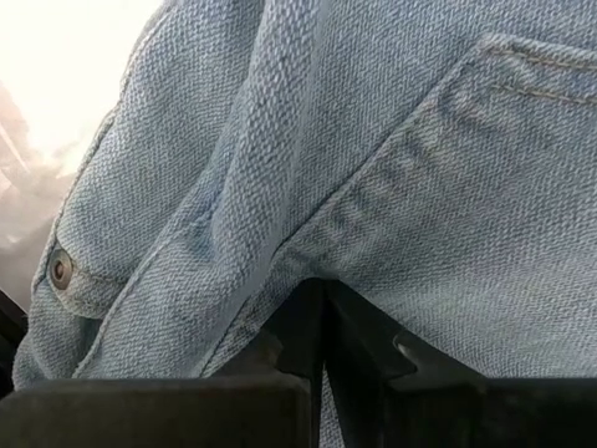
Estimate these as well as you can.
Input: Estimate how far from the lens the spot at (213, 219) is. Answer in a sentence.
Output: The camera's distance to the spot at (213, 219) comes out to 8.8 cm.
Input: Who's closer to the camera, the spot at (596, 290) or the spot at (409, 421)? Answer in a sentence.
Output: For the spot at (596, 290) versus the spot at (409, 421), closer to the camera is the spot at (409, 421).
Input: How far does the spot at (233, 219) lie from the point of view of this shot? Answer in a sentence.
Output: The spot at (233, 219) lies at roughly 8.6 cm from the camera.
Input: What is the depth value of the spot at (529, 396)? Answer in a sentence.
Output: The spot at (529, 396) has a depth from the camera of 3.6 cm.
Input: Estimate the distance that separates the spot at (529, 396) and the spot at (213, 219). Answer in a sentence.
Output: The segment joining the spot at (529, 396) and the spot at (213, 219) has a length of 6.8 cm.
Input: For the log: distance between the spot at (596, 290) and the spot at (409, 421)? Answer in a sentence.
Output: A string stretched from the spot at (596, 290) to the spot at (409, 421) would measure 8.0 cm.
